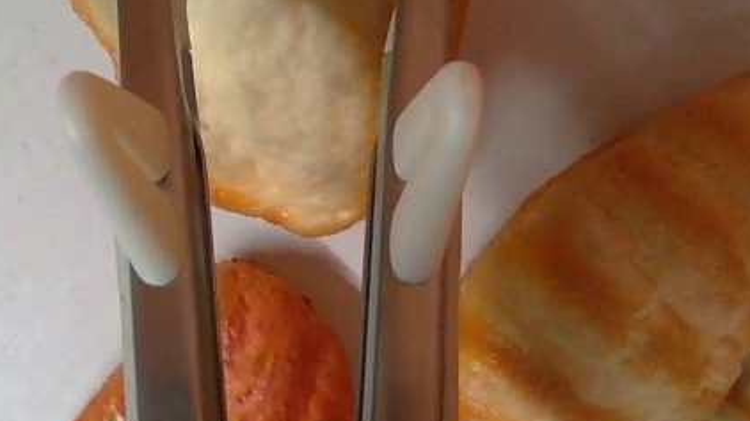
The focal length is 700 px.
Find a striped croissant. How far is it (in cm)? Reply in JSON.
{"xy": [615, 306], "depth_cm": 14.8}
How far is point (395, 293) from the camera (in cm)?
7.4
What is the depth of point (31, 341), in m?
0.20
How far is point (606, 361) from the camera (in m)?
0.15
